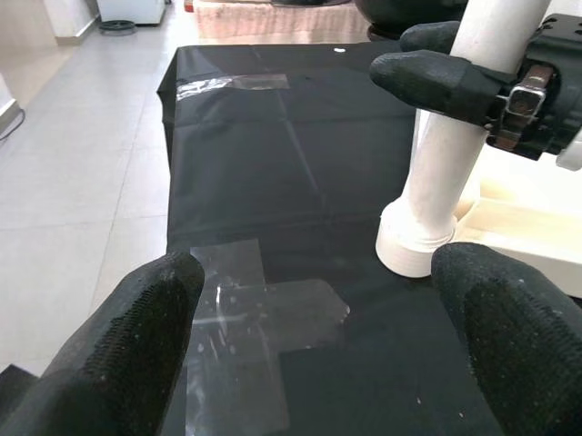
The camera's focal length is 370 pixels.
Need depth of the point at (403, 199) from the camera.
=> Around 279 millimeters.
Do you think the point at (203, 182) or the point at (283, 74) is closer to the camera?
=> That would be the point at (203, 182).
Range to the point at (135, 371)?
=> Estimated at 64 millimeters.
